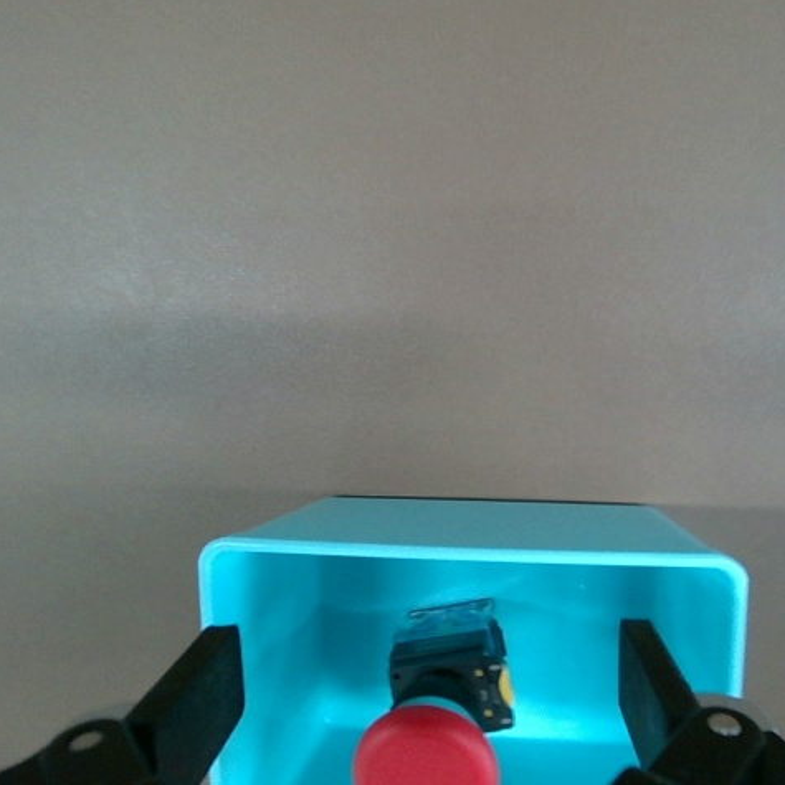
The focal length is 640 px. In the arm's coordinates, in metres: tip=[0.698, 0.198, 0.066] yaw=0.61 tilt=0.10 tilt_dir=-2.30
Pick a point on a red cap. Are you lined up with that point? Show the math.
Red cap: at (423, 752)
Where the gripper would land: (466, 541)
Offset right in the image ≈ -0.002 m
Offset up in the image ≈ -0.027 m
Image right, in the arm's axes = (cos(yaw), sin(yaw)) = (cos(0.61), sin(0.61)) = (0.820, 0.573)
Image up, in the arm's axes = (-sin(yaw), cos(yaw)) = (-0.573, 0.820)
Move = offset right × image right + offset up × image up = -0.002 × (0.820, 0.573) + (-0.027) × (-0.573, 0.820) = (0.014, -0.023) m
Target = tip + move = (0.698, 0.198) + (0.014, -0.023) = (0.712, 0.175) m
Distance to move = √(0.014² + (-0.023)²) = 0.027 m
Lined up (within 0.02 m)? 0.027 ≥ 0.02, so no
